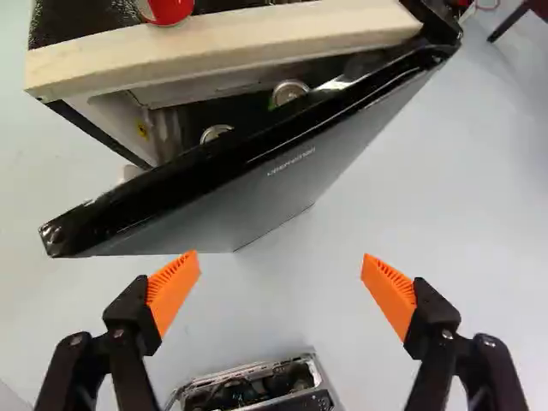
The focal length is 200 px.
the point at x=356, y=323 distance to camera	0.92 m
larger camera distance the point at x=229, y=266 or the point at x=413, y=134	the point at x=413, y=134
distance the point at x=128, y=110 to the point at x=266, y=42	0.24 m
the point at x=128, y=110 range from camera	0.31 m
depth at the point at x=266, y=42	0.22 m
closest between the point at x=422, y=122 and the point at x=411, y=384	the point at x=411, y=384
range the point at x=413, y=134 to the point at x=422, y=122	0.10 m
